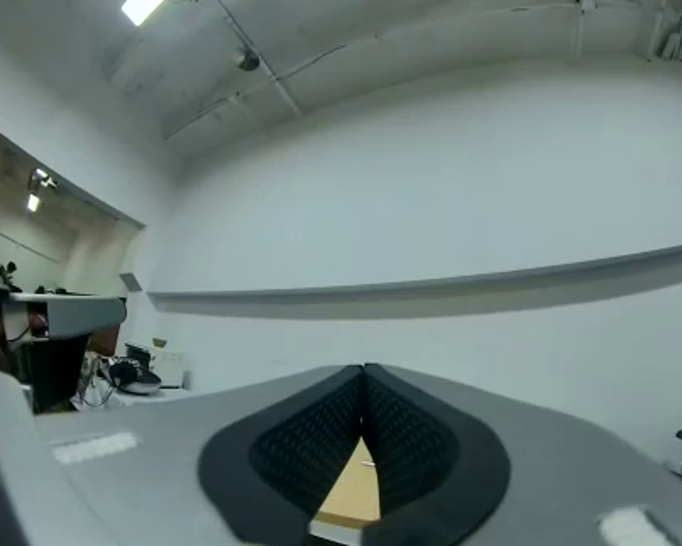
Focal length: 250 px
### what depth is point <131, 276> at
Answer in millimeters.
2148

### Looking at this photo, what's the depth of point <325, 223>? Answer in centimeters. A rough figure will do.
145

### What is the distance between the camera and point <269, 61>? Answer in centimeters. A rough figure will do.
166

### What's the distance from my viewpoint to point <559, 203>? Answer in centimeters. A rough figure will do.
90

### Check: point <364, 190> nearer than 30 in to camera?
no

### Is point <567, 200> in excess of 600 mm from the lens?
yes

